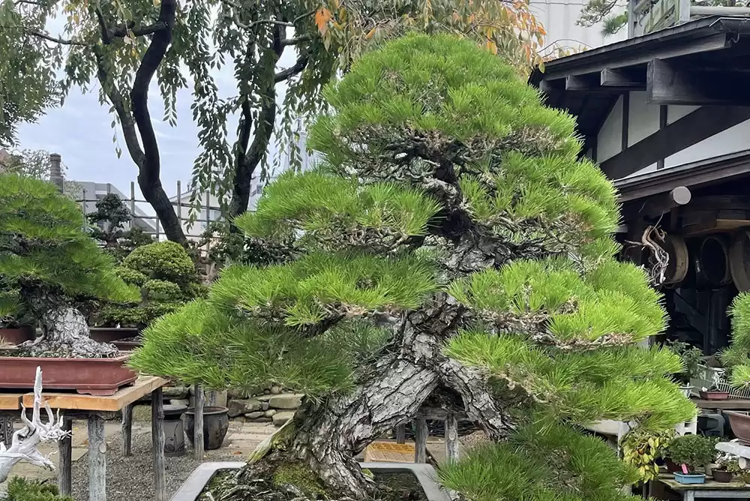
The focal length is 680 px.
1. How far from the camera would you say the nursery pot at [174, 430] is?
About 3.51 meters
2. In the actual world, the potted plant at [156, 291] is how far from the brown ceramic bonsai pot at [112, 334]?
About 0.30 meters
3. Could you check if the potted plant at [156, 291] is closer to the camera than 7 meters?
Yes
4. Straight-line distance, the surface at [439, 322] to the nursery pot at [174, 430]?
About 2.40 meters
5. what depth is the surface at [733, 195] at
About 2.60 meters
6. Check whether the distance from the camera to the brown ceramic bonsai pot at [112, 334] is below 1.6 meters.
No
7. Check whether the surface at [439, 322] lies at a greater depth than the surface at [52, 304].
No
